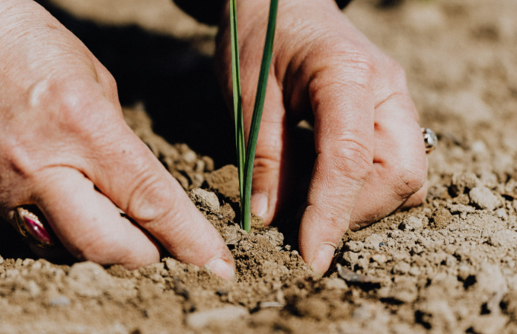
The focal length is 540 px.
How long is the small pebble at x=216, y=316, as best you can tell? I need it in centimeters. 2.1 centimeters
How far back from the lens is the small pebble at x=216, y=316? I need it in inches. 7.4 inches
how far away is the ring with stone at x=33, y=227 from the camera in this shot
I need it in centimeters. 20.6 centimeters
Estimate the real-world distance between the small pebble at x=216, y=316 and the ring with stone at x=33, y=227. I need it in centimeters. 7.9 centimeters
